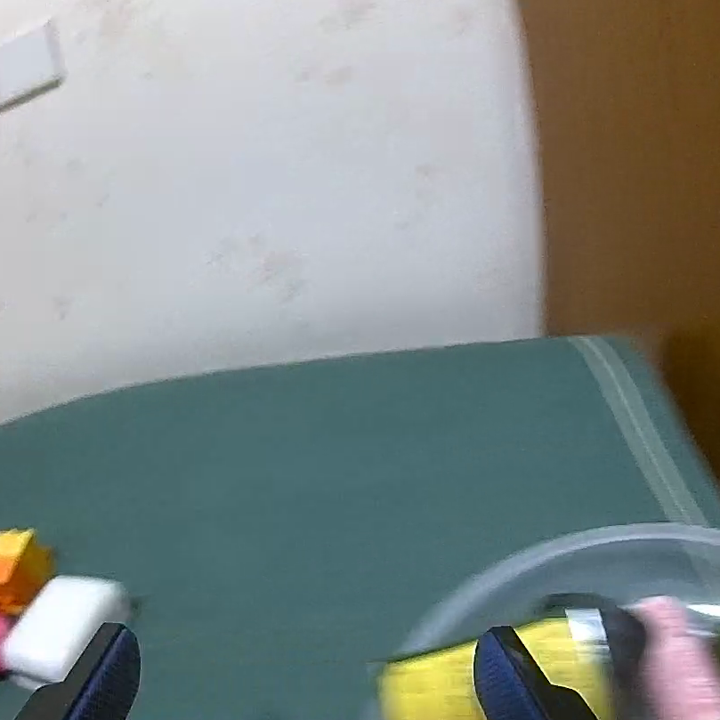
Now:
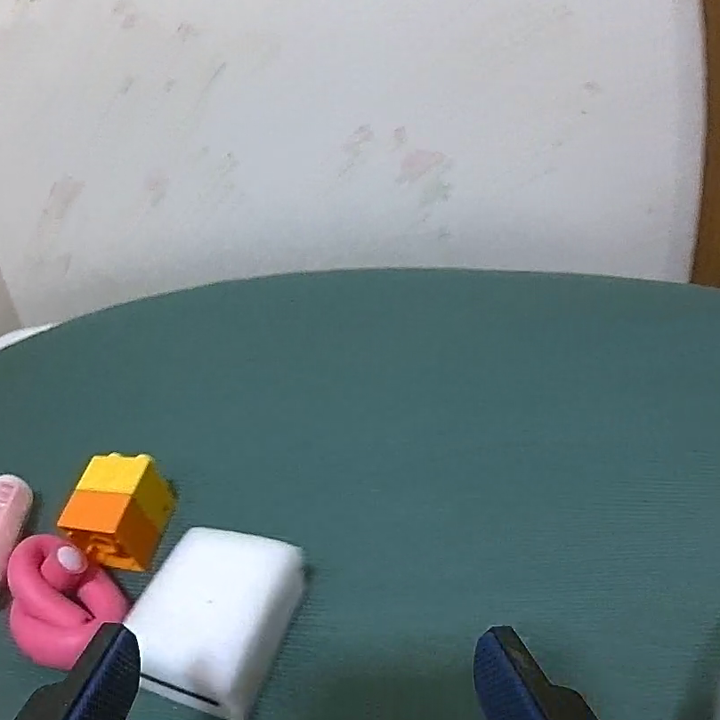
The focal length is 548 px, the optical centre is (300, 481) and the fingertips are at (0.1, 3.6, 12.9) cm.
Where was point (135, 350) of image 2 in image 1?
[34, 451]
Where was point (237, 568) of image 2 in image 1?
[75, 602]
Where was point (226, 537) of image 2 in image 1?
[73, 580]
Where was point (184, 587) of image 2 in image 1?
[43, 614]
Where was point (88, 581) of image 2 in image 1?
out of view
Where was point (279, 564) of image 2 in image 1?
[104, 597]
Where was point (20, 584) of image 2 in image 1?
out of view
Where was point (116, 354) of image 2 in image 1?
[20, 456]
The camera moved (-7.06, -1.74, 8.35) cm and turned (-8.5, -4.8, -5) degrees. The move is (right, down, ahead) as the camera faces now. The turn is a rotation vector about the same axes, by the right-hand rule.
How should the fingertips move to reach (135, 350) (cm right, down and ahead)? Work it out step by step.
Match in image 1: (34, 451)
Lens distortion: too large to triangulate
Depth ~ 32.3 cm
Right of the camera ~ -10.3 cm
Down from the camera ~ -8.1 cm
Offset = (right, down, depth) - fingertips = (-10.3, -8.1, 32.3) - (0.1, 3.6, 12.9) = (-10.4, -11.7, 19.4) cm
Between the fingers? no
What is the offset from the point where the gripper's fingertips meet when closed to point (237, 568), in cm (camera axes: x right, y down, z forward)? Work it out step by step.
Match in image 1: (75, 602)
Lens distortion: too large to triangulate
Depth ~ 18.0 cm
Right of the camera = (x - centre x) * depth / focal length = (237 - 300) * 18.0 / 548 = -2.1 cm
Down from the camera = (y - centre y) * depth / focal length = (568 - 481) * 18.0 / 548 = 2.9 cm
Offset = (right, down, depth) - fingertips = (-2.1, 2.9, 18.0) - (0.1, 3.6, 12.9) = (-2.2, -0.7, 5.1) cm
Between the fingers? no
